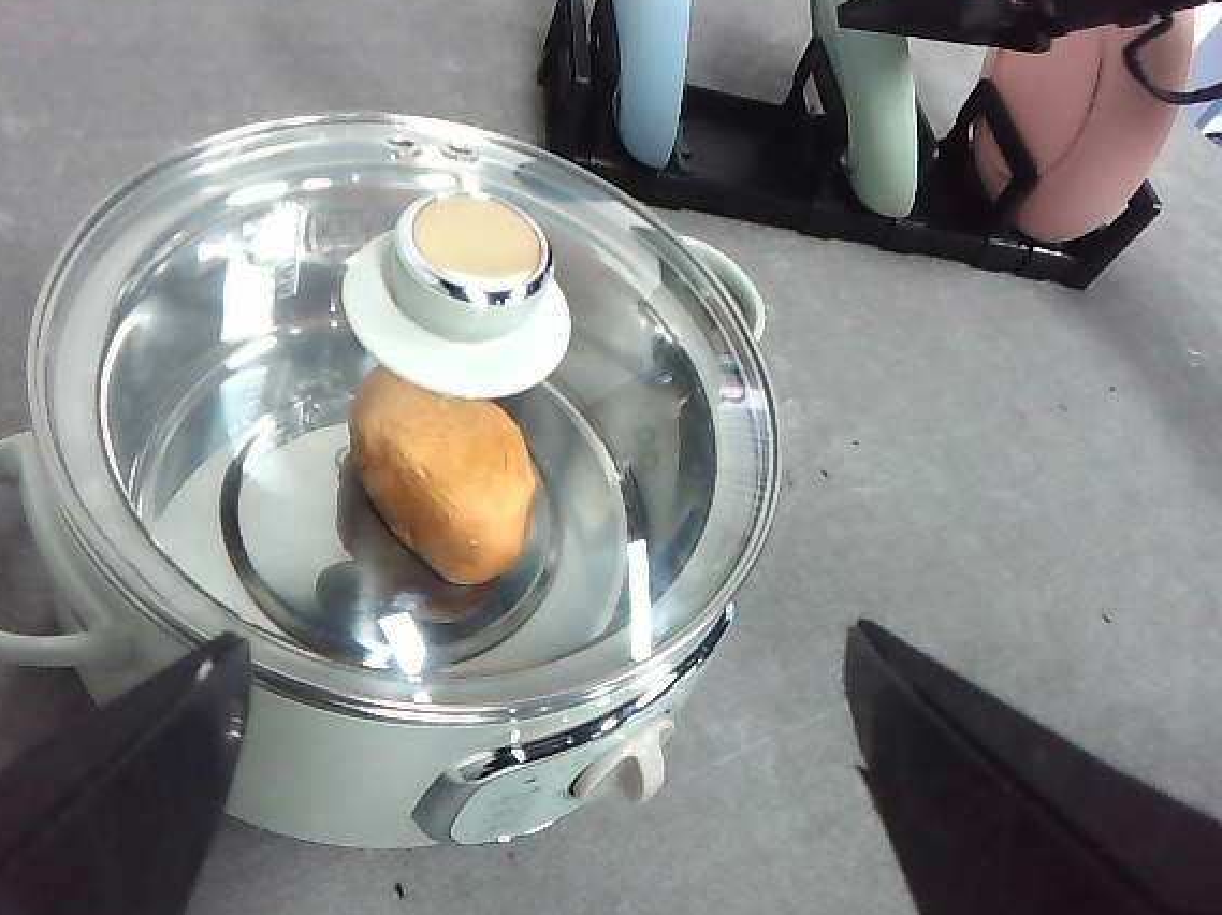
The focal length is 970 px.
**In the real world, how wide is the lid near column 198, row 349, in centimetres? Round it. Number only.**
24

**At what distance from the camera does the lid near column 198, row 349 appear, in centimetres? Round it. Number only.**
36

